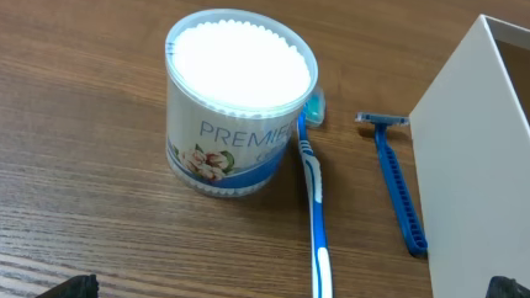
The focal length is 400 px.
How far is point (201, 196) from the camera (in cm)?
24.7
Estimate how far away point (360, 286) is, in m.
0.238
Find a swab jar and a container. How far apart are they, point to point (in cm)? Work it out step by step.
Swab jar: at (239, 60), depth ≈ 20.9 cm
Container: at (228, 137), depth ≈ 20.2 cm
Difference in the image plane ≈ 4.1 cm
Depth difference = 20.9 - 20.2 = 0.7 cm
Distance = √(difference in the image plane² + depth difference²) = √(4.1² + 0.7²) = 4.2 cm
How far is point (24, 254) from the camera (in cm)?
20.0
